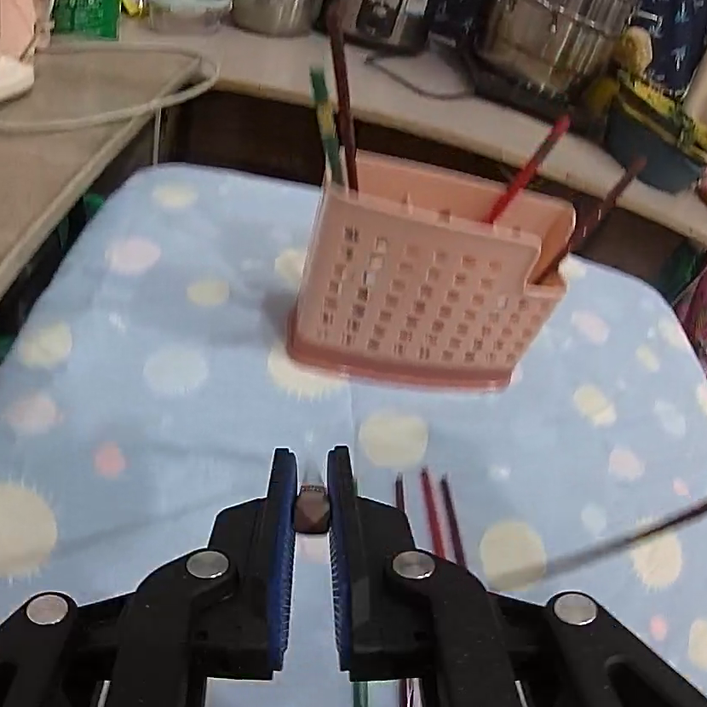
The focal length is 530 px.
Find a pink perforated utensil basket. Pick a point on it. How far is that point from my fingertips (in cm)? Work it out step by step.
Where the fingertips would meet: pixel (310, 463), depth ≈ 13.1 cm
Pink perforated utensil basket: pixel (410, 290), depth ≈ 33.2 cm
Ahead = object depth − fingertip depth = 33.2 − 13.1 = 20.1 cm
Right of the fingertips ≈ 6.4 cm
Down from the fingertips ≈ -5.8 cm
Straight-line distance = √(ahead² + right² + down²) = √(20.1² + 6.4² + (-5.8)²) = 21.9 cm
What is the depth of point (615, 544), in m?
0.32
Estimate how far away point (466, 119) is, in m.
0.75
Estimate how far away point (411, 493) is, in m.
0.33
